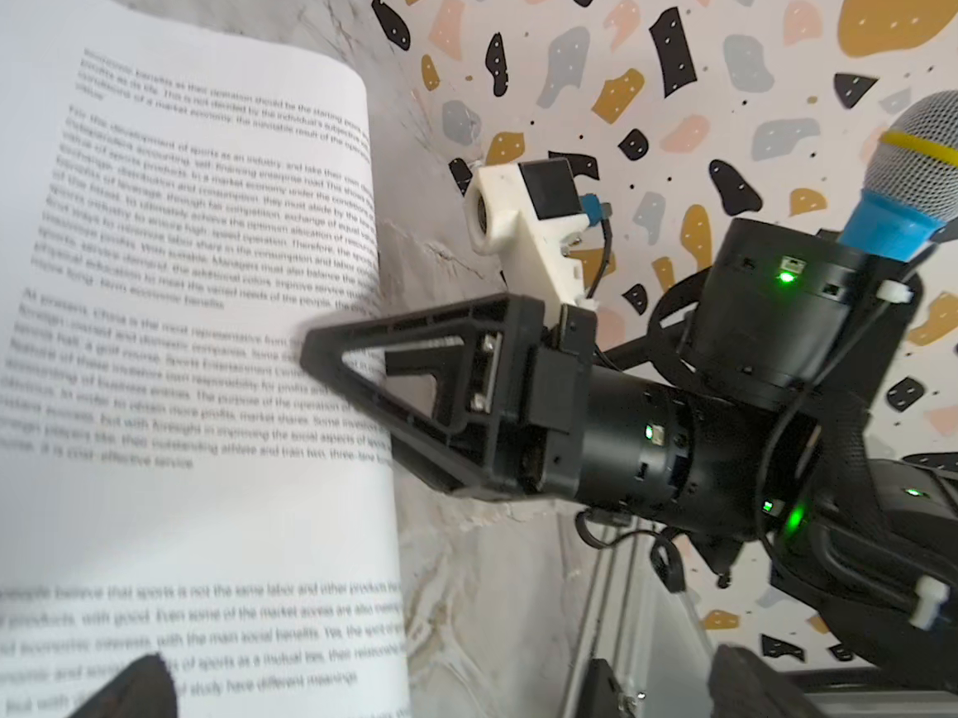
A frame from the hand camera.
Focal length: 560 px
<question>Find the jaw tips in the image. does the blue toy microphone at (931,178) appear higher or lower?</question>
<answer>higher</answer>
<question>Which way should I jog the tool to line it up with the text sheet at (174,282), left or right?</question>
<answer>left</answer>
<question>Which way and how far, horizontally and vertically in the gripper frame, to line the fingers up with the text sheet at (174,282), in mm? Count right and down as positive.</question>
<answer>(-93, -26)</answer>
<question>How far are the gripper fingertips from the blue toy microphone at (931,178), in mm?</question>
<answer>306</answer>
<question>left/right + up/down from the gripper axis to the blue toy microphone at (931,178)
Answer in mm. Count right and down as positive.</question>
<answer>(227, -48)</answer>
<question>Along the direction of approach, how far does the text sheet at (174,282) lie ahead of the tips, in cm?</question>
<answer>12.9</answer>
